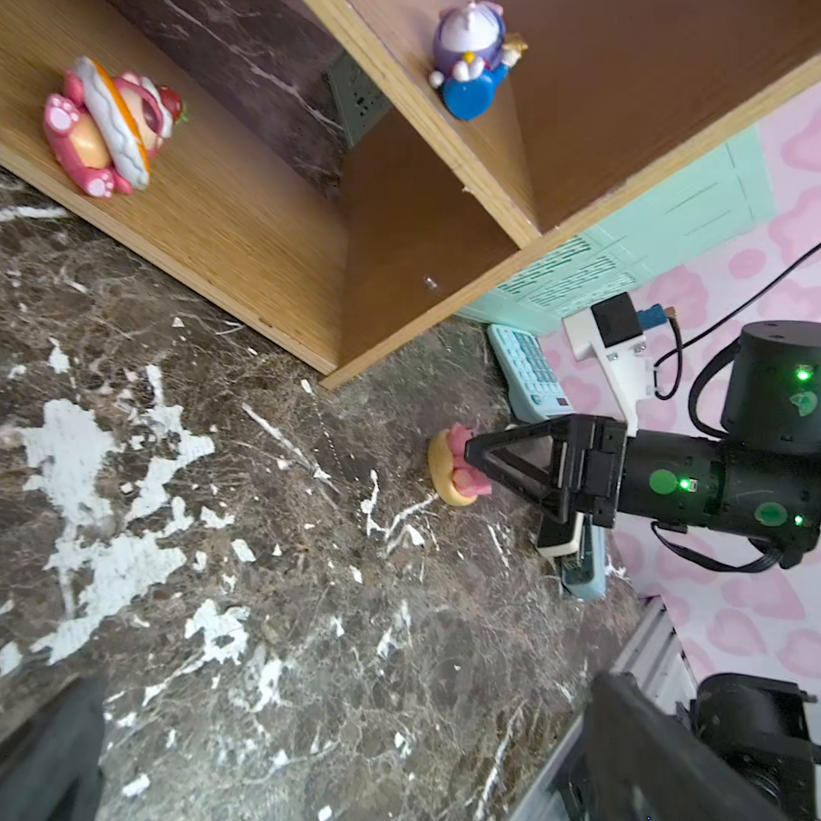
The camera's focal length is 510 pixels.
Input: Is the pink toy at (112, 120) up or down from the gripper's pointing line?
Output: up
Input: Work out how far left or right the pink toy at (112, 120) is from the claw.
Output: left 10.7 cm
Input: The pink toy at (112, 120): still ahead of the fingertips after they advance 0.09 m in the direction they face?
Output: yes
